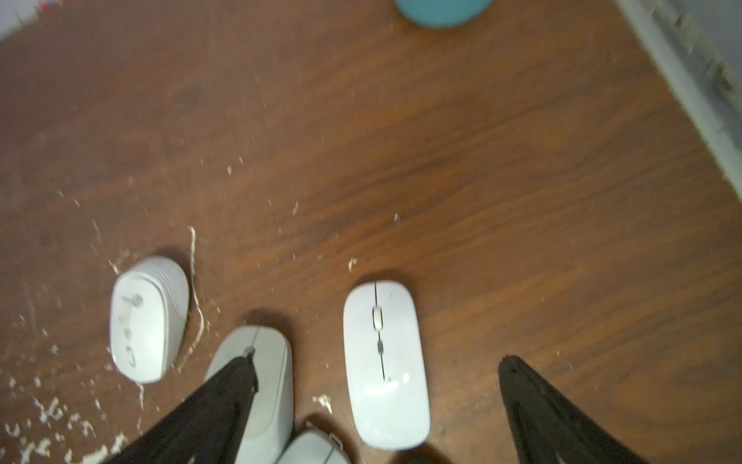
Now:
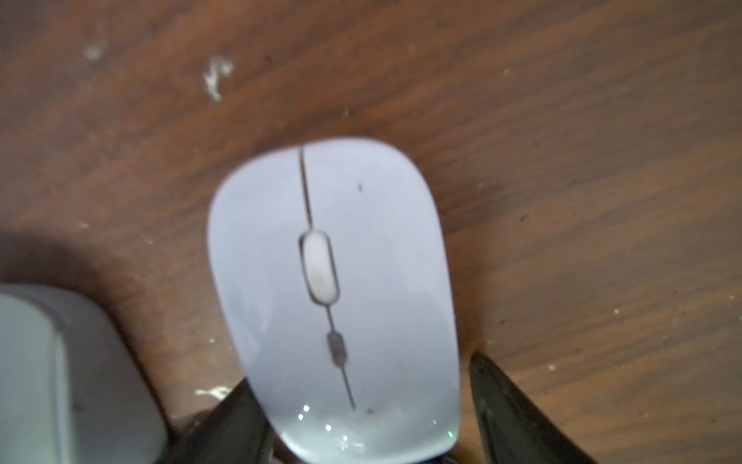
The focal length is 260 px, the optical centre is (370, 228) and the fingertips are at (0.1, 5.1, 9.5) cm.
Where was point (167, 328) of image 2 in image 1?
[310, 358]
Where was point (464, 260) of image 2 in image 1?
[424, 333]
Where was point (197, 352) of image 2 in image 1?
[319, 373]
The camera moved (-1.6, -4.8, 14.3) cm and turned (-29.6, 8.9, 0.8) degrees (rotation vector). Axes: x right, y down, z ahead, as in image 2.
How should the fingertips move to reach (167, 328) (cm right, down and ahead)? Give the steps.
In image 1: (310, 358)
Lens distortion: small, but non-square pixels can throw off triangulation
Depth by eye: about 9.0 cm
Right of the camera: about -7.0 cm
Down from the camera: about 3.2 cm
From the fingertips = (right, down, depth) - fingertips = (-7.0, 3.2, 9.0) - (0.1, 5.1, 9.5) = (-7.1, -1.9, -0.5) cm
If I closed now, would that point be between the fingertips? no
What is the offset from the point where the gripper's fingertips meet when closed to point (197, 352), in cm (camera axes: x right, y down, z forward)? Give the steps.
In image 1: (319, 373)
Lens distortion: small, but non-square pixels can throw off triangulation
Depth by eye: about 9.3 cm
Right of the camera: about -6.2 cm
Down from the camera: about 4.2 cm
From the fingertips = (right, down, depth) - fingertips = (-6.2, 4.2, 9.3) - (0.1, 5.1, 9.5) = (-6.3, -0.9, -0.2) cm
If I closed now, would that point be between the fingertips? no
